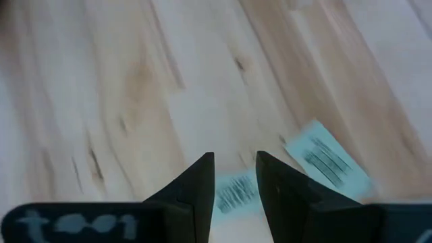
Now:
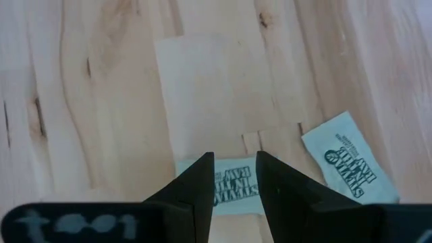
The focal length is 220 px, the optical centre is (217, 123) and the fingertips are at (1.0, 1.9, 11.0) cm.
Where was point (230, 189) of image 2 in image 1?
[235, 196]
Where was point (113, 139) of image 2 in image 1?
[148, 173]
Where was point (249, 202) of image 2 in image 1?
[251, 206]
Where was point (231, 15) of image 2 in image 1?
[216, 66]
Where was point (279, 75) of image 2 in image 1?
[258, 102]
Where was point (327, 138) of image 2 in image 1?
[305, 144]
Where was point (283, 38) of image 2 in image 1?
[257, 74]
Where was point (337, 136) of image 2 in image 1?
[313, 140]
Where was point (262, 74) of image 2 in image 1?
[246, 105]
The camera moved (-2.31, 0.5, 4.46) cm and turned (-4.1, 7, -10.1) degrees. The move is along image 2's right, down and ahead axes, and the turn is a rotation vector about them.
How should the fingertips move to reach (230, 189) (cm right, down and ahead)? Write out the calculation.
Same point in image 1: (235, 196)
Lens distortion: small
With the camera's turn undone = (235, 196) rotated by (4.1, -7, 10.1) degrees = (197, 179)
Shift in x = 197 − 230 = -33 px
Pixels from centre = 197 − 217 = -20 px
Depth = (focal length × move right − pixels from centre × move ahead) / shift = (220 × (-2.31) − (-20) × 4.46) / (-33) = (-508.2 − (-89.2)) / (-33) = -419 / (-33) = 12.7 cm
Right of the camera = (x − centre x) × depth / focal length = (230 − 217) × 12.7 / 220 = 0.8 cm
Down from the camera = (y − centre y) × depth / focal length = (189 − 123) × 12.7 / 220 = 3.8 cm
From the fingertips = (right, down, depth) − fingertips = (0.8, 3.8, 12.7) − (1.0, 1.9, 11.0) = (-0.2, 1.9, 1.7) cm
Between the fingers? no
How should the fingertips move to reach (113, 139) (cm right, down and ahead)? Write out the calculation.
Same point in image 1: (148, 173)
Lens distortion: small
With the camera's turn undone = (148, 173) rotated by (4.1, -7, 10.1) degrees = (112, 143)
Shift in y = 143 − 139 = 4 px, too small to triangulate
Estimated depth ≈ 13.6 cm
Right of the camera = (x − centre x) × depth / focal length = (113 − 217) × 13.6 / 220 = -6.4 cm
Down from the camera = (y − centre y) × depth / focal length = (139 − 123) × 13.6 / 220 = 1.0 cm
From the fingertips = (right, down, depth) − fingertips = (-6.4, 1.0, 13.6) − (1.0, 1.9, 11.0) = (-7.4, -0.9, 2.6) cm
Between the fingers? no
